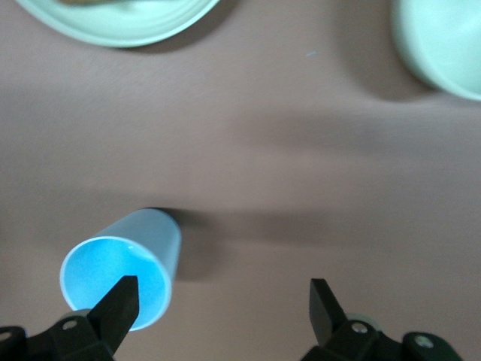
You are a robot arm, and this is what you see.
- If the robot picked up the pale blue cup at (437, 33), which horizontal direction would it need to carry it to reach the brighter blue cup at (139, 246)?
- Left
- Which vertical direction in the image should the gripper move in to line up with the pale blue cup at (437, 33)?
- Up
- The pale blue cup at (437, 33) doesn't move. Which direction in the frame, up or down, does the brighter blue cup at (139, 246) have to travel to reach it?
- Up
